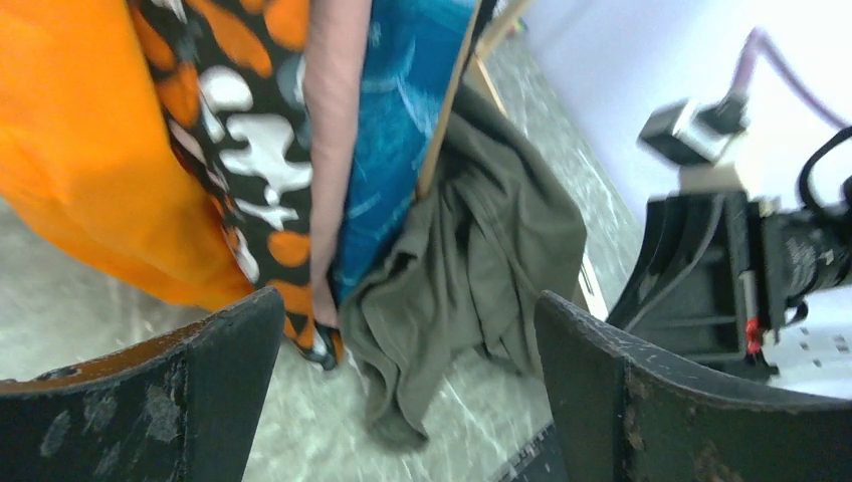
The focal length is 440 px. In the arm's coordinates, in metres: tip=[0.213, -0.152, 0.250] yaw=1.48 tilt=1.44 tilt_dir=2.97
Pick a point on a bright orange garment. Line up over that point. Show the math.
Bright orange garment: at (86, 156)
Spot straight below the gripper: (246, 404)
Offset right in the picture ≈ -0.117 m
Offset up in the picture ≈ 0.062 m
Picture right, in the arm's axes = (cos(yaw), sin(yaw)) = (cos(1.48), sin(1.48)) = (0.091, 0.996)
Picture up, in the arm's axes = (-sin(yaw), cos(yaw)) = (-0.996, 0.091)
Move = offset right × picture right + offset up × picture up = -0.117 × (0.091, 0.996) + 0.062 × (-0.996, 0.091) = (-0.072, -0.111) m
Goal = tip + move = (0.213, -0.152) + (-0.072, -0.111) = (0.141, -0.263) m
Distance to move = √((-0.072)² + (-0.111)²) = 0.132 m
Lined up to begin with (within 0.02 m)? 0.132 ≥ 0.02, so no
